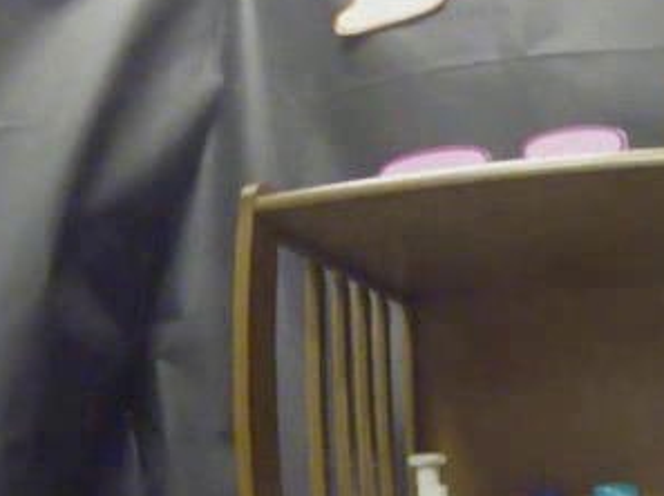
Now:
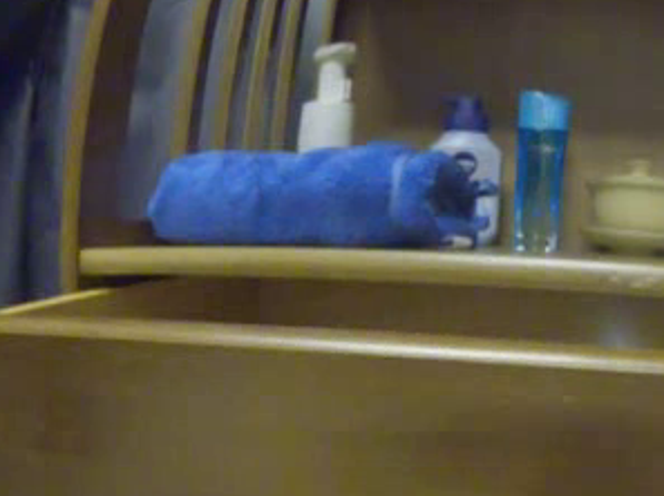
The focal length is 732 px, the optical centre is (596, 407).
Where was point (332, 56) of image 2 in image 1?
[425, 465]
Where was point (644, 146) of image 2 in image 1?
out of view
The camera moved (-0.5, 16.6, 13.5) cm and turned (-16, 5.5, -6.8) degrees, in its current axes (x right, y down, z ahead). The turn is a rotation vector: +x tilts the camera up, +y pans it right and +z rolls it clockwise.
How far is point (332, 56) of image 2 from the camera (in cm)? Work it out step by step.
Same point in image 1: (425, 465)
Lens distortion: too large to triangulate
Depth: about 48.4 cm
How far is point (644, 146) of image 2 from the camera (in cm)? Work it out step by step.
Same point in image 1: out of view, so can't triangulate
Depth: about 61.2 cm
